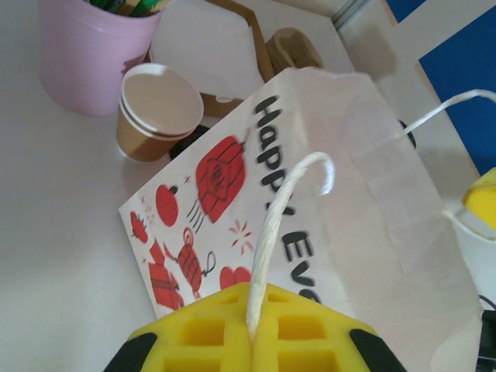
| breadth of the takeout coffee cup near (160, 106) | 8.4 cm. |
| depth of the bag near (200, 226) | 20.5 cm. |
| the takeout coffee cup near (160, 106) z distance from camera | 31.8 cm. |
